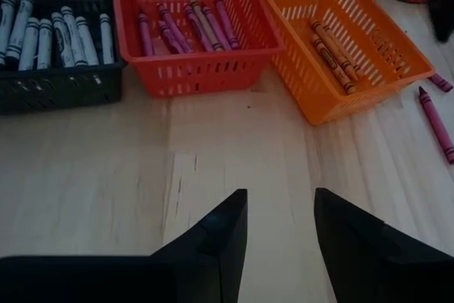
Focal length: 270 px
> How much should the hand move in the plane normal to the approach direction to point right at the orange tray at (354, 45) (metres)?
0.094 metres to the right / 0.061 metres up
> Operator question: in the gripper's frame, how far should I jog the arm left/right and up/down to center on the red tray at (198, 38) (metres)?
0.067 metres to the left / 0.067 metres up
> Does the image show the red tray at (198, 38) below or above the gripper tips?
above
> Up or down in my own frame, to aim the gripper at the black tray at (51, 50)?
up
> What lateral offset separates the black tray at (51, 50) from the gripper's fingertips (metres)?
0.179 metres to the left
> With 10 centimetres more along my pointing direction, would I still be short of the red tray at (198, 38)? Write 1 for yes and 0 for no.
1
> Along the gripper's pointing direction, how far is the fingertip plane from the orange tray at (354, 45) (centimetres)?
21.7 centimetres
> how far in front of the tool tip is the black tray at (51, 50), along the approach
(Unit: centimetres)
13.9 centimetres
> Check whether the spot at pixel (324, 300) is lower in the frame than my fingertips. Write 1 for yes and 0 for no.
1
